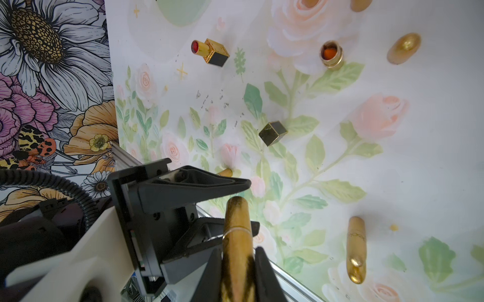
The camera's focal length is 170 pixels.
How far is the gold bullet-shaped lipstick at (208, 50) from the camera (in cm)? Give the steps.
Real span ≈ 5.8 cm
Opposite edges: (191, 44), (227, 58)
Span in the image = √((227 − 191)² + (58 − 44)²) = 39 px
Depth = focal length × real span / span in the image = 170 × 5.8 / 39 = 25.3 cm
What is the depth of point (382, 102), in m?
0.189
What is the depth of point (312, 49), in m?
0.214
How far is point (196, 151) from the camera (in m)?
0.377
